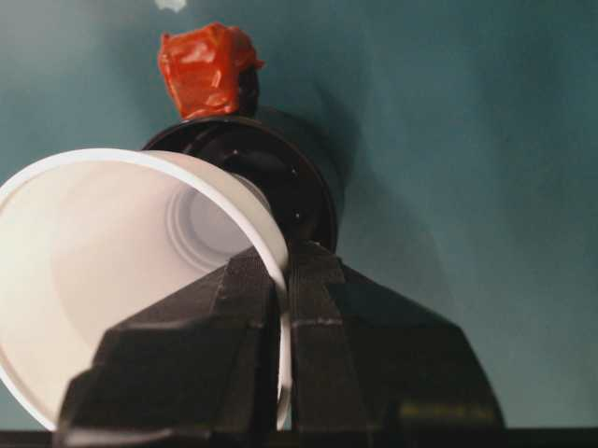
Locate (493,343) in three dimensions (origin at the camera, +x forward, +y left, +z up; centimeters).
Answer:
(25.8, -8.1, -4.1)

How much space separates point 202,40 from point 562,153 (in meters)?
0.148

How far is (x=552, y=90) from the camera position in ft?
0.744

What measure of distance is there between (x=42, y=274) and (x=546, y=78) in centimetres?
19.3

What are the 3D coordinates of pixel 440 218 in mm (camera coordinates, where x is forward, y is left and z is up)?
(246, -54, 14)

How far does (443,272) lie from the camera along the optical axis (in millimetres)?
252

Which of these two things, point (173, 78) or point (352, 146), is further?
point (352, 146)

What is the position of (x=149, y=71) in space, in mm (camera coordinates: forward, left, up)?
(243, 67, 75)

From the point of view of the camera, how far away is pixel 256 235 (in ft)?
0.340

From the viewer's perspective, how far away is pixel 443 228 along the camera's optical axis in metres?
0.247

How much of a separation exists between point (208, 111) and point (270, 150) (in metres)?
0.050

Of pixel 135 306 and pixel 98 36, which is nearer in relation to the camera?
pixel 135 306

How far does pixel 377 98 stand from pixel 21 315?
157mm

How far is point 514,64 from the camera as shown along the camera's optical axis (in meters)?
0.226

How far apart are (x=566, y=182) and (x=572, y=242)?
26 mm

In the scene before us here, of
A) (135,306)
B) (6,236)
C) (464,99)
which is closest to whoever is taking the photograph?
(6,236)

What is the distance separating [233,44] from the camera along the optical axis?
0.592ft

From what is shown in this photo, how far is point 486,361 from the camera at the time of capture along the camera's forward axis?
26.1 centimetres

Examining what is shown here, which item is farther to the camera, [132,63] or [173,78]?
[132,63]

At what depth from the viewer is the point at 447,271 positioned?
25.1 centimetres

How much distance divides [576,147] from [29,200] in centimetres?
20.0

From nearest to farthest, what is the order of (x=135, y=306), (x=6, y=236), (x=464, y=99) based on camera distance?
1. (x=6, y=236)
2. (x=135, y=306)
3. (x=464, y=99)

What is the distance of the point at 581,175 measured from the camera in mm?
234
